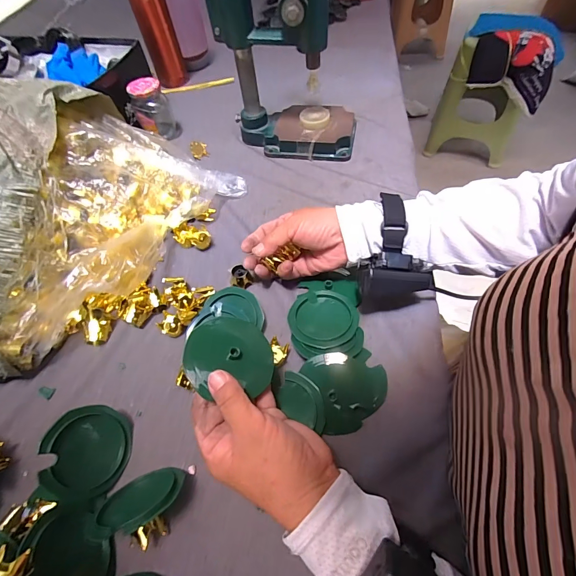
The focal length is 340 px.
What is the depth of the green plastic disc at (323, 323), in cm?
38.2
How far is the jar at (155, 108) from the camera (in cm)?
62.3
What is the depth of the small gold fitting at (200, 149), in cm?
59.9
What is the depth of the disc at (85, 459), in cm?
30.7
